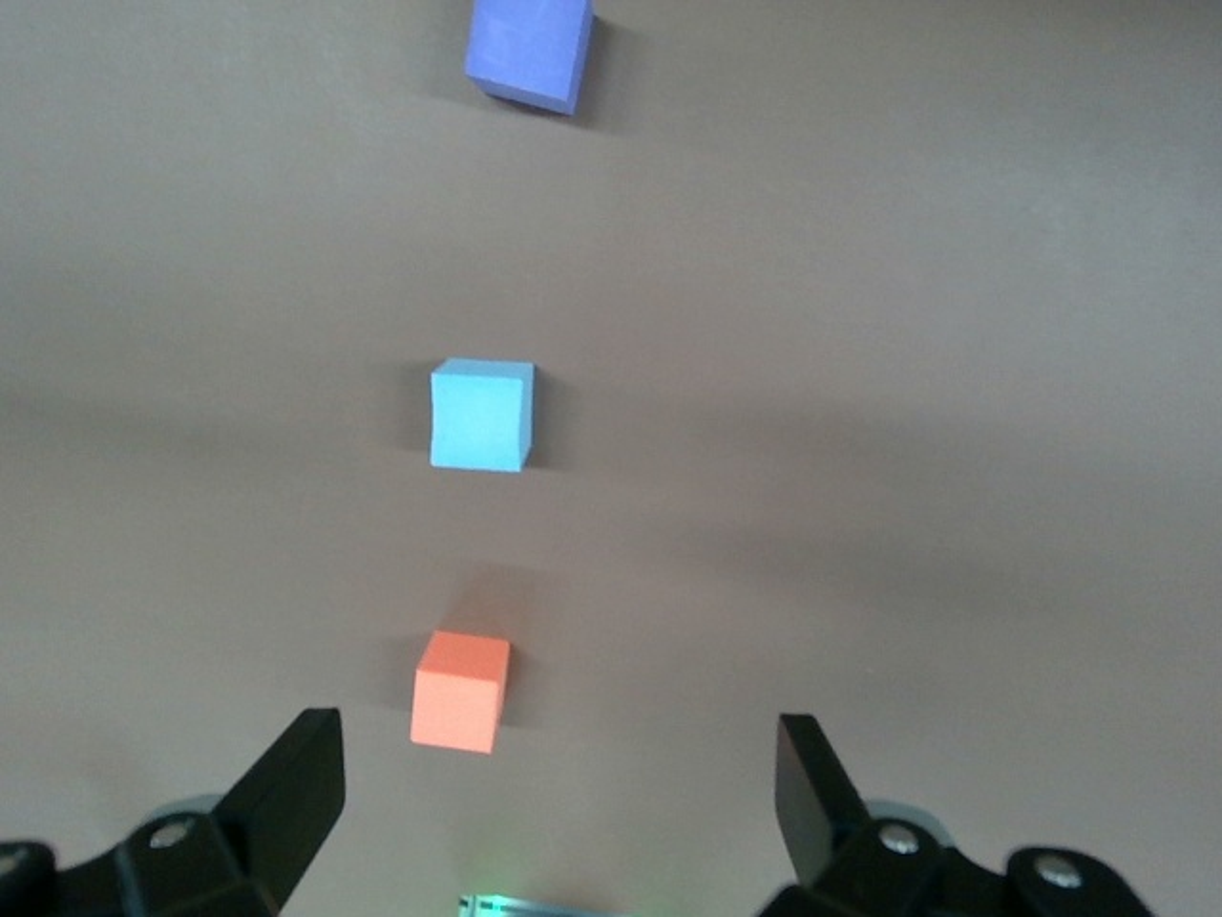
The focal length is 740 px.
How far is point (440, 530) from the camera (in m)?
0.563
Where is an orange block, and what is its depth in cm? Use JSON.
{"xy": [464, 667], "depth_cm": 55.2}
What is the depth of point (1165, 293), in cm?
50.8
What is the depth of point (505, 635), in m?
0.590
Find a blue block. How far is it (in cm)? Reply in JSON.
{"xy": [527, 46], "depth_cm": 41.1}
